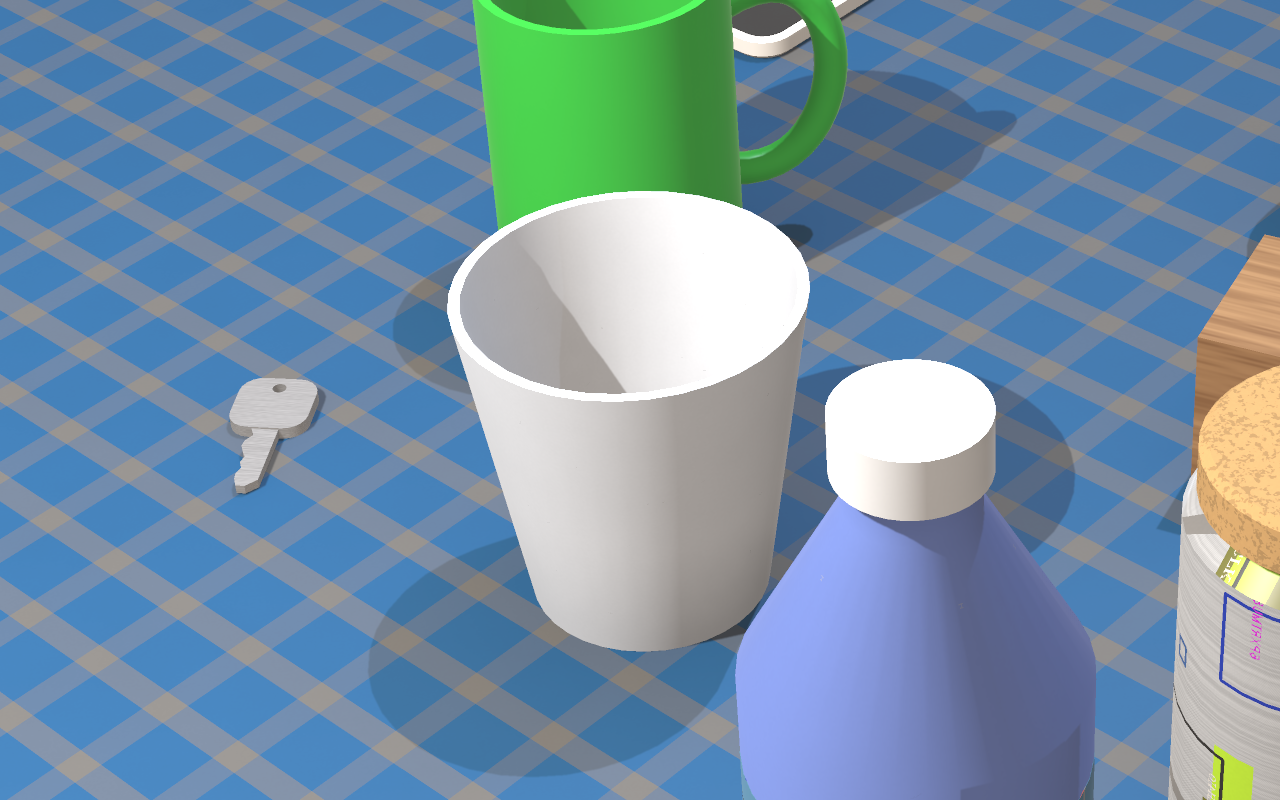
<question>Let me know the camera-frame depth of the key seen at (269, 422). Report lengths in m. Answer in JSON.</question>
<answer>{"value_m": 0.895}</answer>
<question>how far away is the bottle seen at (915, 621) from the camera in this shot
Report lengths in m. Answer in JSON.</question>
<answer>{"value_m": 0.563}</answer>
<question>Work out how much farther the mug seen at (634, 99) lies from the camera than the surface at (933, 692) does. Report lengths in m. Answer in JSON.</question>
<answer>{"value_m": 0.311}</answer>
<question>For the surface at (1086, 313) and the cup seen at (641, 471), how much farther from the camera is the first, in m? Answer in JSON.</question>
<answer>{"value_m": 0.152}</answer>
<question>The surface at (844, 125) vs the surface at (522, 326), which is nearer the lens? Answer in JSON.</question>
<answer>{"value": "surface at (522, 326)"}</answer>
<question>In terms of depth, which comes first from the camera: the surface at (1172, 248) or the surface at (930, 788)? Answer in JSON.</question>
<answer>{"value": "surface at (930, 788)"}</answer>
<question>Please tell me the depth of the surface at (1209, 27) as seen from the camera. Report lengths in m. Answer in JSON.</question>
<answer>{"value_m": 1.039}</answer>
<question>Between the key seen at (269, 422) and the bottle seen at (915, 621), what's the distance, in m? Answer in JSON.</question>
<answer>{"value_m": 0.367}</answer>
